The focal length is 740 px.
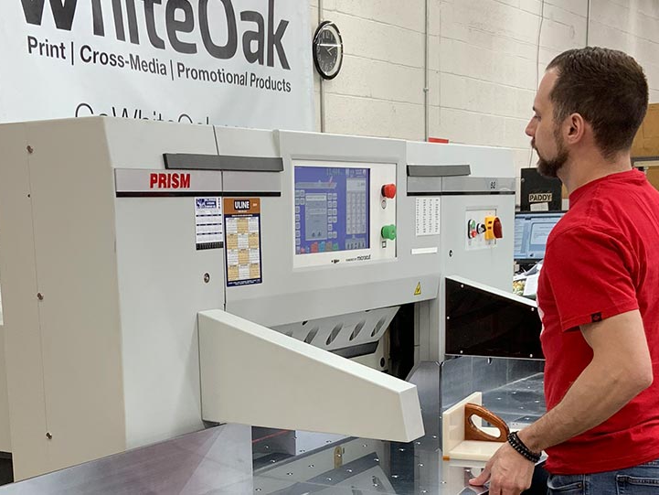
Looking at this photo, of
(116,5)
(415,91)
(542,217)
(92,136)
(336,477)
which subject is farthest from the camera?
(415,91)

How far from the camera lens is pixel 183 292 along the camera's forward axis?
120cm

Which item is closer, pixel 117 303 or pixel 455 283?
pixel 117 303

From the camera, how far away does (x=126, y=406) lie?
3.65ft

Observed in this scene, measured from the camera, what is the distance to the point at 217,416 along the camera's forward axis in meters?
1.25

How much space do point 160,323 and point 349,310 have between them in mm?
497

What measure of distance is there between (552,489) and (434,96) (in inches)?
136

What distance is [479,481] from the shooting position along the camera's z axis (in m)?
1.34

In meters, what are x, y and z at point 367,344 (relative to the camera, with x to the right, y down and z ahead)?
(0.09, 0.23, 1.77)

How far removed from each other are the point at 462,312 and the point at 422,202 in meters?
0.31

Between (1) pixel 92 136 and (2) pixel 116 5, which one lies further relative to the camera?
(2) pixel 116 5

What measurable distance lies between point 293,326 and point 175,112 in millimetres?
1596

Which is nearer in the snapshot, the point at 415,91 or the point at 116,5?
the point at 116,5

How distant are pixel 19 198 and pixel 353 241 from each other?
2.25ft

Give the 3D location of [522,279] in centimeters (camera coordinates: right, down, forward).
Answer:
(68, 11, 268)

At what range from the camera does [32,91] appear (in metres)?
2.34

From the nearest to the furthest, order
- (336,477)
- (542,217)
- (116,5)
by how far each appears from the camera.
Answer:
(336,477) → (116,5) → (542,217)

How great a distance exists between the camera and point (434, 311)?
1.83m

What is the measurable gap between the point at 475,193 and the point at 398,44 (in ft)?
8.28

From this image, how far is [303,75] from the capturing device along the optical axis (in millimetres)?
3506

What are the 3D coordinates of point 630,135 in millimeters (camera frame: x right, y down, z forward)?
(526, -196, 1334)

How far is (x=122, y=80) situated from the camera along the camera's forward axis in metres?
2.61

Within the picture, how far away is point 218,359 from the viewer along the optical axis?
48.1 inches
